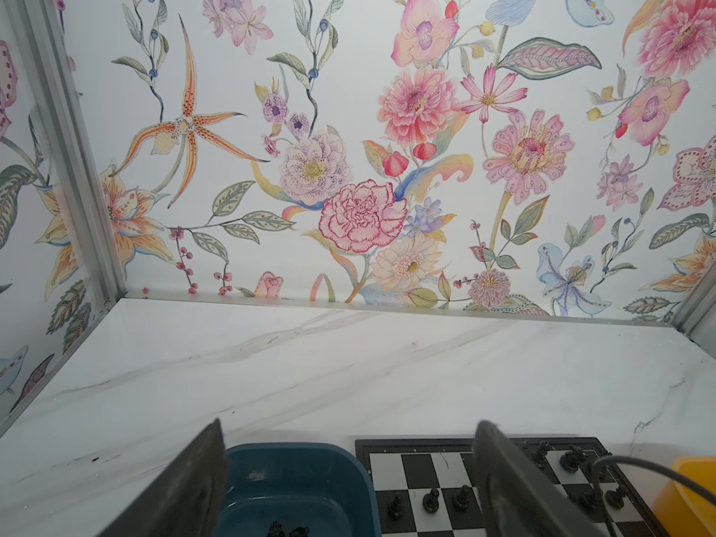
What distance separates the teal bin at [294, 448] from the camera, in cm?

In camera coordinates, the teal bin at [294, 448] has a depth of 31.3 cm.

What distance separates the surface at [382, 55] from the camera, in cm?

In camera coordinates, the surface at [382, 55] has a depth of 45.9 cm.

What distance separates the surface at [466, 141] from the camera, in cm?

In camera coordinates, the surface at [466, 141] has a depth of 53.4 cm.

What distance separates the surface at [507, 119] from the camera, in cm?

In camera coordinates, the surface at [507, 119] has a depth of 52.4 cm.

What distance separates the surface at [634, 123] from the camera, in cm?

In camera coordinates, the surface at [634, 123] has a depth of 54.2 cm.

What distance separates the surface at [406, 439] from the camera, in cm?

In camera coordinates, the surface at [406, 439] has a depth of 38.5 cm.

